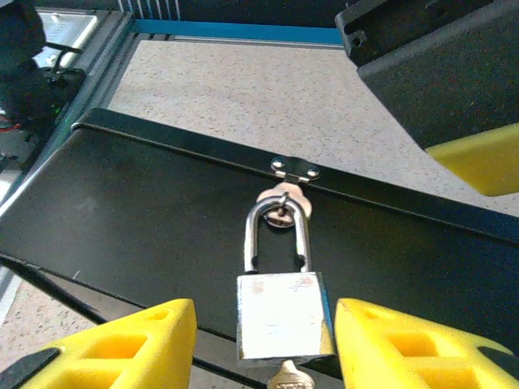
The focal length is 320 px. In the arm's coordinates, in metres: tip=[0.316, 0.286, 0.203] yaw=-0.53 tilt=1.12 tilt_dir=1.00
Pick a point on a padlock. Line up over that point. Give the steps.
Padlock: pixel (284, 308)
Going straight down, the gripper lands at: (265, 316)
Error right in the picture ≈ 0.006 m
Error up in the picture ≈ 0.002 m
Picture right, in the arm's axes = (cos(yaw), sin(yaw)) = (cos(-0.53), sin(-0.53)) = (0.863, -0.506)
Picture up, in the arm's axes = (-sin(yaw), cos(yaw)) = (0.506, 0.863)
Move = error right * picture right + error up * picture up = 0.006 * (0.863, -0.506) + 0.002 * (0.506, 0.863) = (0.006, -0.001) m
Goal = tip + move = (0.316, 0.286) + (0.006, -0.001) = (0.322, 0.285) m
Distance to move = sqrt(0.006^2 + (-0.001)^2) = 0.006 m
Lined up before the move (within 0.02 m)? 0.006 < 0.02, so yes
